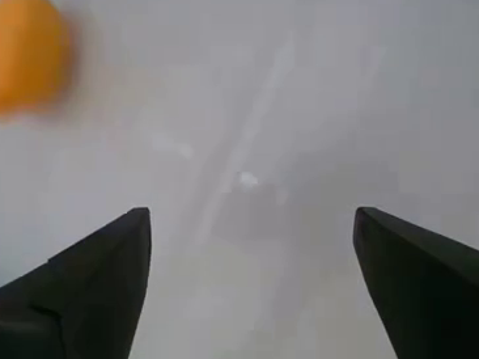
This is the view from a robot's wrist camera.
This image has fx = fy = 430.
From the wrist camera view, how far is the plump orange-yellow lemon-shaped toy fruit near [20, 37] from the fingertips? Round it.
roughly 0.18 metres
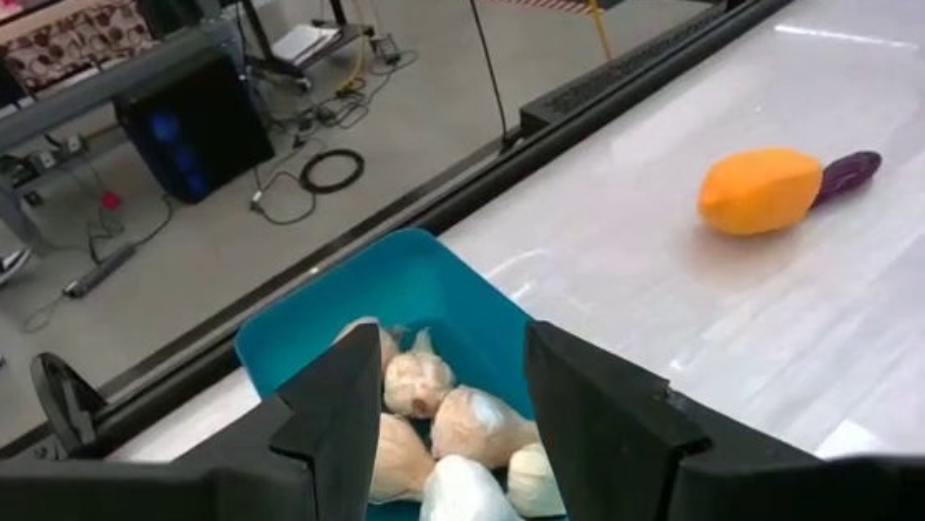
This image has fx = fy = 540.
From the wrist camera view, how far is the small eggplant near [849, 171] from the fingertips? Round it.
roughly 0.37 metres
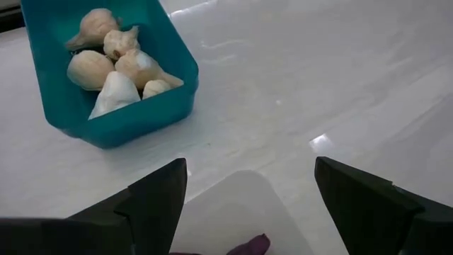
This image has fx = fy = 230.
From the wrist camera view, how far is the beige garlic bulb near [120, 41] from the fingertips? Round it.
roughly 0.23 metres
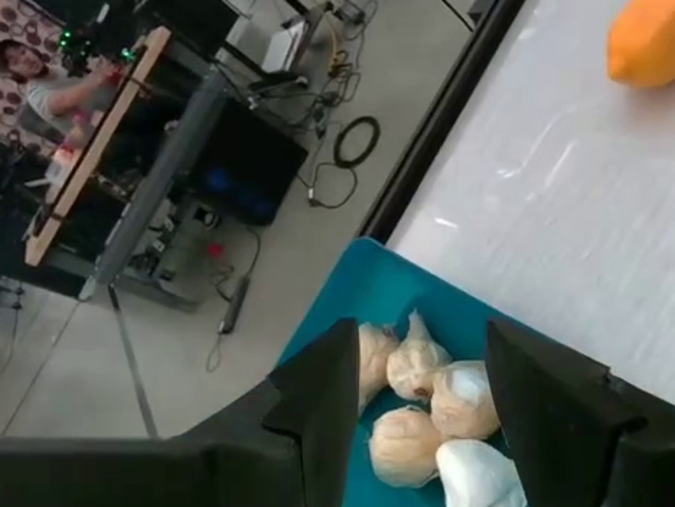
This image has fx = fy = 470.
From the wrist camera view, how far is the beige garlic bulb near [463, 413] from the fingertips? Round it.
roughly 0.14 metres
